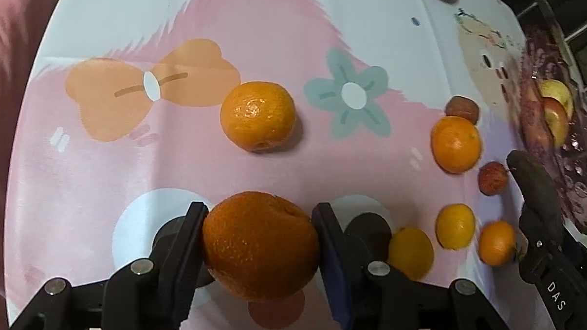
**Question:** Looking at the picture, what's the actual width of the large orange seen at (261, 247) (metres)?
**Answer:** 0.04m

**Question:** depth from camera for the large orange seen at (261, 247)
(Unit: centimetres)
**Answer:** 9cm

